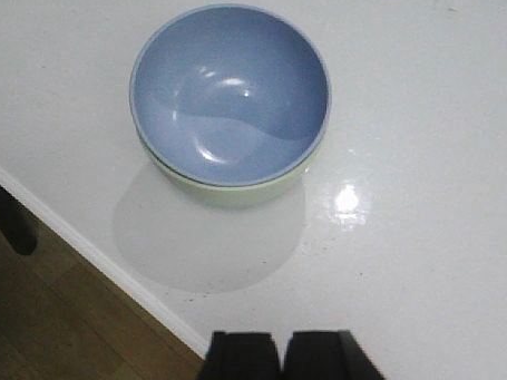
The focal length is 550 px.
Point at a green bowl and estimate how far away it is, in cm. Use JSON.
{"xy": [235, 190], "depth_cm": 34.5}
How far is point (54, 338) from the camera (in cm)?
113.1
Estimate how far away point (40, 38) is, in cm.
48.8
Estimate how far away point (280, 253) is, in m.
0.392
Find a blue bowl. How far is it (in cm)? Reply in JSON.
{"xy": [231, 90], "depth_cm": 42.6}
